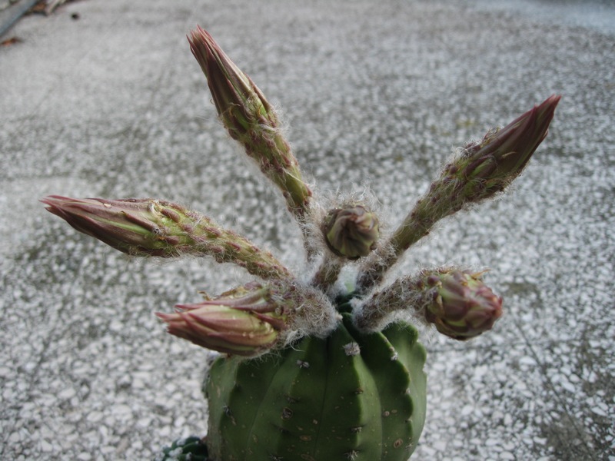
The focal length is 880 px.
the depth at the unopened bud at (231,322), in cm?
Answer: 28.1
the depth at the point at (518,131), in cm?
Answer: 30.3
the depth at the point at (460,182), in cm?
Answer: 31.8
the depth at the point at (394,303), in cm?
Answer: 32.6
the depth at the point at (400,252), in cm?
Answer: 34.3
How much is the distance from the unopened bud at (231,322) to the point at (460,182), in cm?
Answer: 9.9
